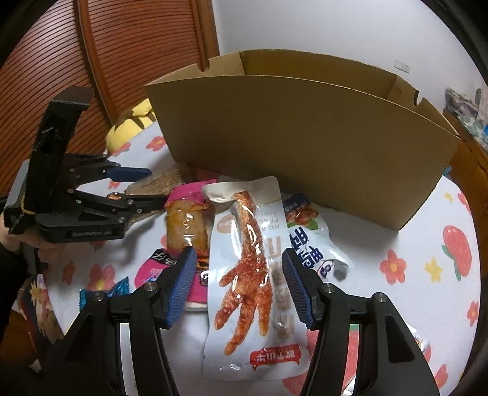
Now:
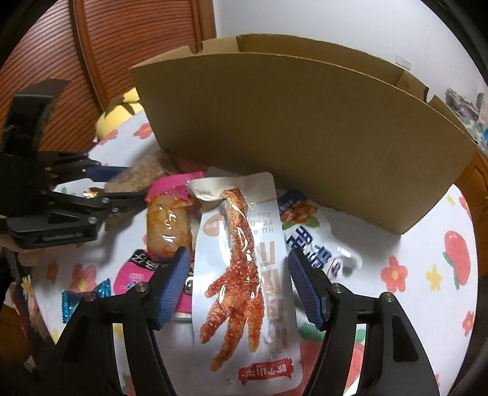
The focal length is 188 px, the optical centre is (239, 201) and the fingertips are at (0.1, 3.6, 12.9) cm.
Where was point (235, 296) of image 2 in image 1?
[246, 285]
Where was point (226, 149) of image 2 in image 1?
[236, 158]
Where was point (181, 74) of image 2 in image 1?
[194, 93]
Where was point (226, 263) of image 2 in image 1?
[237, 256]
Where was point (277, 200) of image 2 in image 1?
[282, 202]
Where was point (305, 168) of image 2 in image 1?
[307, 174]
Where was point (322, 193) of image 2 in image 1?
[323, 196]
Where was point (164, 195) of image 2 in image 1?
[182, 200]
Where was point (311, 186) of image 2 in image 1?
[314, 189]
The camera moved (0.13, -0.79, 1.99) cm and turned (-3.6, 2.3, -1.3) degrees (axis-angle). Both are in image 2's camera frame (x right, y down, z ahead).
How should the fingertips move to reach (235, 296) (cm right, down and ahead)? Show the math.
In image 1: (246, 285)
Lens distortion: too large to triangulate
Estimated depth ≈ 10.5 cm
Right of the camera ≈ -0.2 cm
Down from the camera ≈ 5.9 cm
Offset = (right, down, depth) − fingertips = (-0.2, 5.9, 10.5) − (0.1, 3.6, 12.9) = (-0.3, 2.3, -2.4) cm
Between the fingers? maybe
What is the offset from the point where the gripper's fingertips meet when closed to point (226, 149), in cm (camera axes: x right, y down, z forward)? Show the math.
In image 1: (236, 158)
Lens distortion: small
Without the rotation = (236, 158) rotated by (3.6, -2.3, 1.3) degrees = (229, 145)
Shift in y = 145 − 149 = -4 px, too small to triangulate
Estimated depth ≈ 16.9 cm
Right of the camera = (x − centre x) × depth ÷ focal length = (226 − 239) × 16.9 ÷ 188 = -1.2 cm
Down from the camera = (y − centre y) × depth ÷ focal length = (149 − 201) × 16.9 ÷ 188 = -4.7 cm
Offset = (right, down, depth) − fingertips = (-1.2, -4.7, 16.9) − (0.1, 3.6, 12.9) = (-1.3, -8.3, 4.0) cm
Between the fingers? no
